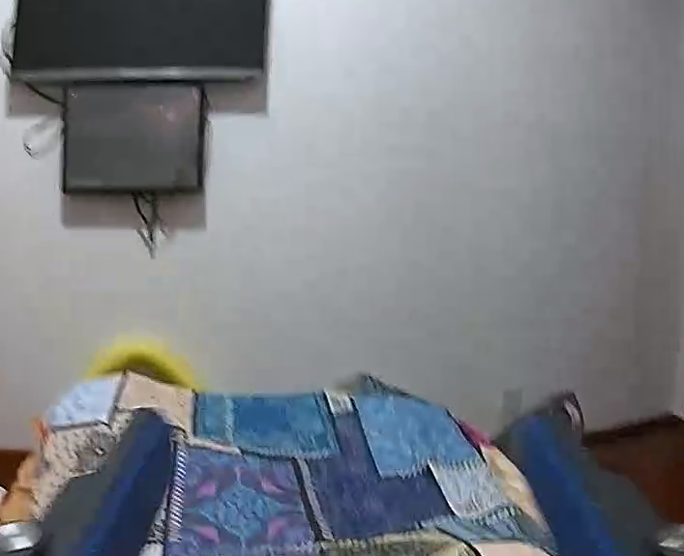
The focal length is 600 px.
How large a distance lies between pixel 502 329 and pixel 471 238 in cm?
33.6

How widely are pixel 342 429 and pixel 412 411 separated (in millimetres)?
136

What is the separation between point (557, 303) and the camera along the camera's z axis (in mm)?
1995

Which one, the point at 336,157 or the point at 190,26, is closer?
the point at 190,26

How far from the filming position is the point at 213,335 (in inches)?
67.20

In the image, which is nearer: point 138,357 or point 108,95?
point 108,95

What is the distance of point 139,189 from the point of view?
152.8cm

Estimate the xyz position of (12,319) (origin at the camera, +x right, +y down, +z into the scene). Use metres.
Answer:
(-0.961, 0.125, 1.544)

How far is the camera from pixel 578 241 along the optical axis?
6.492ft

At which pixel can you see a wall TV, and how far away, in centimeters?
(143, 3), 144.5 centimeters

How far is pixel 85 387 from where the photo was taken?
0.967 metres

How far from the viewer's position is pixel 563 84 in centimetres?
187.9

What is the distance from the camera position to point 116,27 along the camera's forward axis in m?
1.436

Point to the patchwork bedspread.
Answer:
(349,512)

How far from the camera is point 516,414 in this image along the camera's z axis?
6.643 feet

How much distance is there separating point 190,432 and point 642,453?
1876 mm

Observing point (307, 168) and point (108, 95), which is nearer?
point (108, 95)

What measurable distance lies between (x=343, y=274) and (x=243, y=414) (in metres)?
0.776

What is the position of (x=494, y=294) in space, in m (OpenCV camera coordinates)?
(0.504, 0.055, 1.923)
